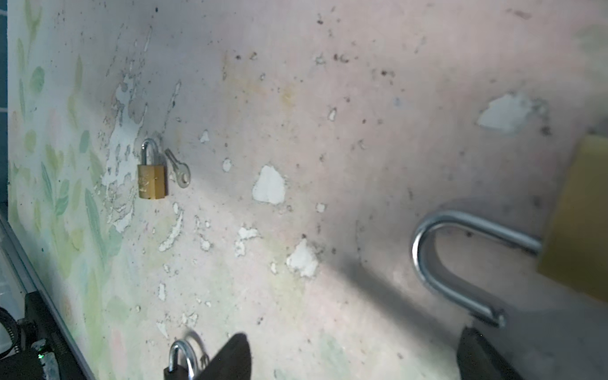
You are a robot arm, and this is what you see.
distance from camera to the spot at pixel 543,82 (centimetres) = 7.1
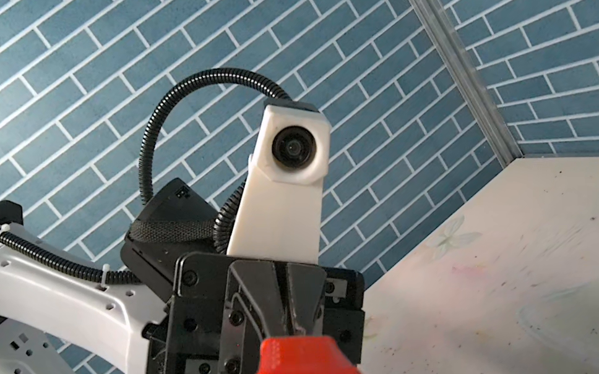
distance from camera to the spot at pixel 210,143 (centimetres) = 75.4
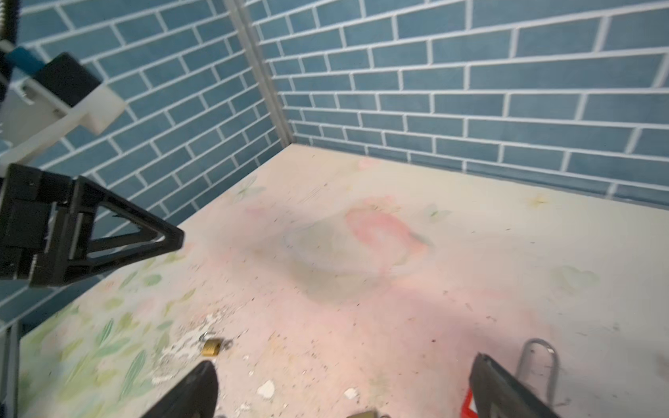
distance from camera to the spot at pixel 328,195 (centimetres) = 57.6
